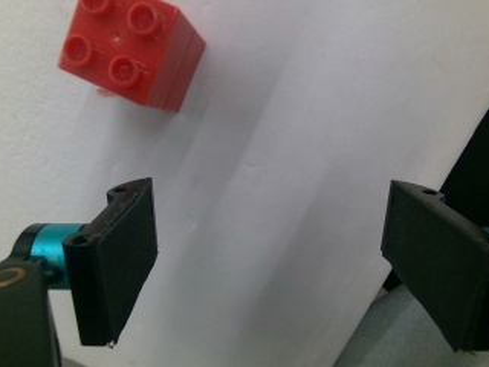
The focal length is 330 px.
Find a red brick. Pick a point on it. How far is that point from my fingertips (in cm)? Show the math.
Where the fingertips would meet: at (265, 205), depth ≈ 11.4 cm
Red brick: at (135, 52), depth ≈ 10.1 cm
Forward = object depth − fingertip depth = 10.1 − 11.4 = -1.3 cm
Right of the fingertips ≈ -4.1 cm
Down from the fingertips ≈ -4.7 cm
Straight-line distance = √(forward² + right² + down²) = √((-1.3)² + (-4.1)² + (-4.7)²) = 6.4 cm
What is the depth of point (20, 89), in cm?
14.7
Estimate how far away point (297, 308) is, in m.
0.145
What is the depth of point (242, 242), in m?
0.144
